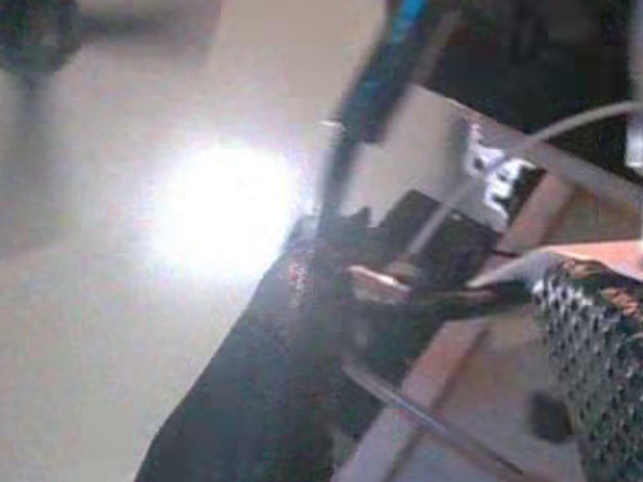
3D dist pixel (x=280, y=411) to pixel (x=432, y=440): 650 millimetres
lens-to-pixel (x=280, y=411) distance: 67 millimetres
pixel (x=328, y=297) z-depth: 82 millimetres
